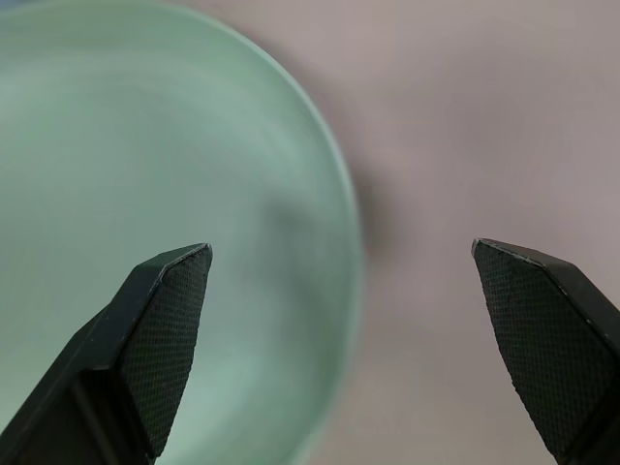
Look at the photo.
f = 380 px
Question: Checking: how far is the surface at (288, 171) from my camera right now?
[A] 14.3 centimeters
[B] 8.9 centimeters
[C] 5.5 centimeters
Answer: A

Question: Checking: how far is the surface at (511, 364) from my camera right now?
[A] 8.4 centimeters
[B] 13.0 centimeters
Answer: A

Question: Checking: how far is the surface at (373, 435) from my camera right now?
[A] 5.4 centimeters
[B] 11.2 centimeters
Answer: B

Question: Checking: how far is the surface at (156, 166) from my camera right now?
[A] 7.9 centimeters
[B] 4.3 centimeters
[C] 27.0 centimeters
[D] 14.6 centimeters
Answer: D

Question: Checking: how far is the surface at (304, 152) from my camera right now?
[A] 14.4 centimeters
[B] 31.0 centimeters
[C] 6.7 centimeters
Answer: A

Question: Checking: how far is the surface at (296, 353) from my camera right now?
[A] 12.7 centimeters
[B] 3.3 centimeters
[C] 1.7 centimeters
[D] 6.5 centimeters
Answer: A

